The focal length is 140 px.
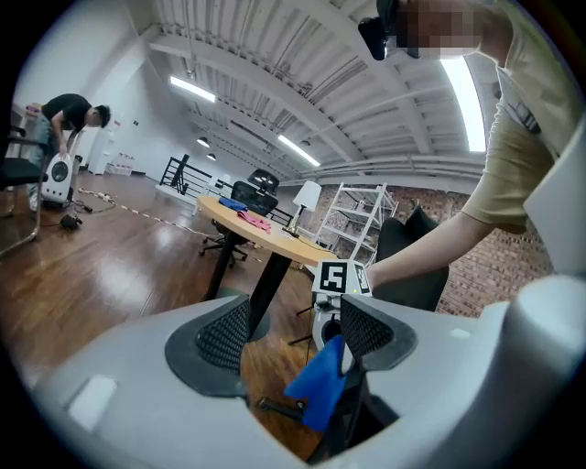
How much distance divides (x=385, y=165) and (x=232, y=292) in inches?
118.82

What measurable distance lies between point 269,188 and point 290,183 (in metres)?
4.105

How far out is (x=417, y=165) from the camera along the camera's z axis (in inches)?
64.63

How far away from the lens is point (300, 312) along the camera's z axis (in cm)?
124.8

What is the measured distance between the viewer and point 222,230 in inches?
54.63

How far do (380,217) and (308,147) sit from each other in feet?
9.204

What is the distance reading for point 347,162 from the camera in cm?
279.7

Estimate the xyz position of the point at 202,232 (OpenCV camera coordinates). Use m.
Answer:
(-1.480, 0.027, 1.989)

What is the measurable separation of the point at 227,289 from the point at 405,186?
307.7cm

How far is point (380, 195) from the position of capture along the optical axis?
5.939 feet

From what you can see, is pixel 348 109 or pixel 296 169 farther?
pixel 296 169

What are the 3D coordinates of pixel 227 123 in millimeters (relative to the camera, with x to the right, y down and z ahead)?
(-2082, -3334, 3397)

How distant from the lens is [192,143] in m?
3.597

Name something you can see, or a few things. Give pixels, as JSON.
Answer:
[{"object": "blue cloth", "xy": [319, 385]}]

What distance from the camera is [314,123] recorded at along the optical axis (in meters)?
2.094

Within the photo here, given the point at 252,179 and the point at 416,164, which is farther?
the point at 416,164

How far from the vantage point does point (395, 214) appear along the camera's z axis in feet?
6.835

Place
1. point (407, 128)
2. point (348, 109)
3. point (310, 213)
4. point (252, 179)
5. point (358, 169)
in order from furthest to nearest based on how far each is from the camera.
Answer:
point (310, 213)
point (358, 169)
point (348, 109)
point (407, 128)
point (252, 179)
